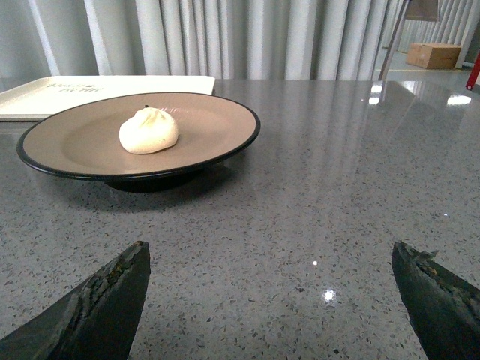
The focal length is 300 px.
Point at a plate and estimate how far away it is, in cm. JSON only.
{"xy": [73, 144], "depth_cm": 30.0}
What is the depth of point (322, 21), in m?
0.665
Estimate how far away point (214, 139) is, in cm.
32.3
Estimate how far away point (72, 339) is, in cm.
6.2
